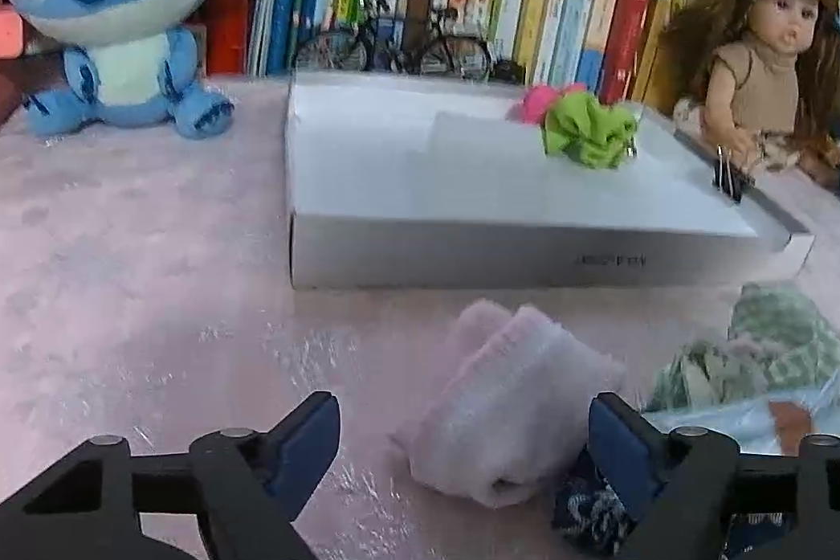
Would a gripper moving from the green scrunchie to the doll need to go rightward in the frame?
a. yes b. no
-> a
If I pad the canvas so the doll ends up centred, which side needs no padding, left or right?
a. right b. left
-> b
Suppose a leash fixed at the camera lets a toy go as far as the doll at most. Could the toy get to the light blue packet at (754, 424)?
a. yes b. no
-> a
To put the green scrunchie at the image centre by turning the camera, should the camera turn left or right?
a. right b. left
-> a
